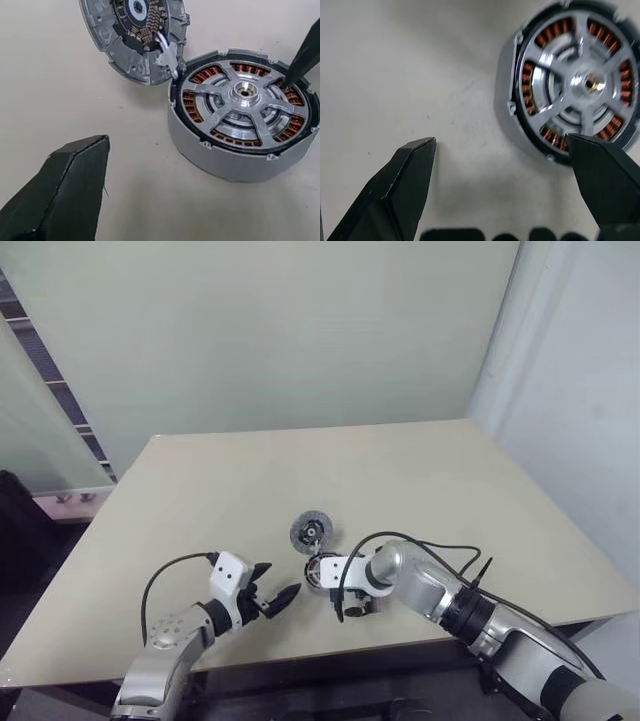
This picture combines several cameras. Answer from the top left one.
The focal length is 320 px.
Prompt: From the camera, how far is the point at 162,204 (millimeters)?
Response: 164 mm

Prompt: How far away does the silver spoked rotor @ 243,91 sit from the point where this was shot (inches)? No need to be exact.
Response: 7 in

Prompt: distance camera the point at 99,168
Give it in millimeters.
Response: 98 mm

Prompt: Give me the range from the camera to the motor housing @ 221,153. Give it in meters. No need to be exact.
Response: 0.16 m

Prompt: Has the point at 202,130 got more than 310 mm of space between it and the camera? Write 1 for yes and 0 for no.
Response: 0

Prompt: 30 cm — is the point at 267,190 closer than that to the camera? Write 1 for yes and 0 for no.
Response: 1

